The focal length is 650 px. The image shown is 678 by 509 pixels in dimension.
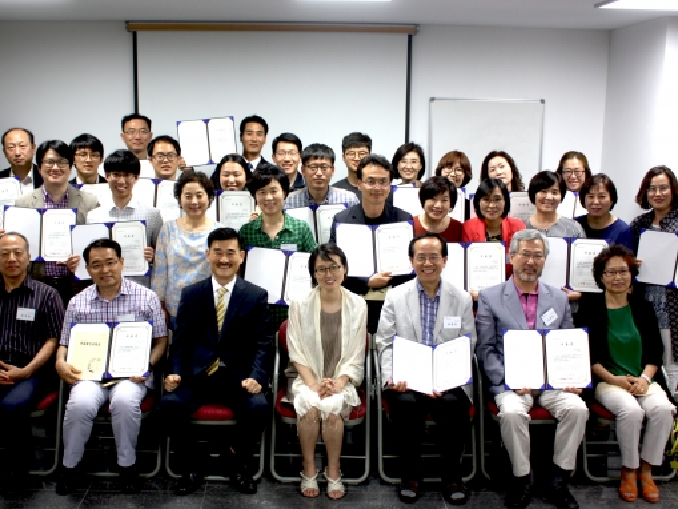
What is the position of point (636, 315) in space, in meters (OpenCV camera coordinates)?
(1.75, 0.36, 3.86)

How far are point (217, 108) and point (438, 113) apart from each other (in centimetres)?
235

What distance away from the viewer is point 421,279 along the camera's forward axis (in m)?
3.79

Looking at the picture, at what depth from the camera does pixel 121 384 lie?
367 cm

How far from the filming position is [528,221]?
4.58 metres

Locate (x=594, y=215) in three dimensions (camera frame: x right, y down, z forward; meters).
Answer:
(1.73, -0.27, 4.43)

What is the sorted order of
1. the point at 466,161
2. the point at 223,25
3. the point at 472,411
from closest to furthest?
the point at 472,411, the point at 466,161, the point at 223,25

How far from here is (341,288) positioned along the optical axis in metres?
3.82

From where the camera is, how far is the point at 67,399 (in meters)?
3.81

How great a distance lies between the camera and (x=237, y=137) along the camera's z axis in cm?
706

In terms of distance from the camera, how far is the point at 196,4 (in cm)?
562

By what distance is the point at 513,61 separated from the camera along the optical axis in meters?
6.96

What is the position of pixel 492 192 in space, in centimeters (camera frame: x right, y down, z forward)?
(100, -40, 424)

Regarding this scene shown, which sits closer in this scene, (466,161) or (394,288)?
(394,288)

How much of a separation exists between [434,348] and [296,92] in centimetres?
394

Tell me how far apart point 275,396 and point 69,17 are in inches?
184

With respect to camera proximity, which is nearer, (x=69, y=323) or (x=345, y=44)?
(x=69, y=323)

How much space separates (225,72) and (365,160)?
3.10 m

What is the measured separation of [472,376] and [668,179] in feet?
6.30

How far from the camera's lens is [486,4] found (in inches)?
221

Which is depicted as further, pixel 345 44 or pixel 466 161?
pixel 345 44

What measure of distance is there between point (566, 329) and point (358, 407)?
127cm

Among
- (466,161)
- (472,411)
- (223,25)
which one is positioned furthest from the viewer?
(223,25)
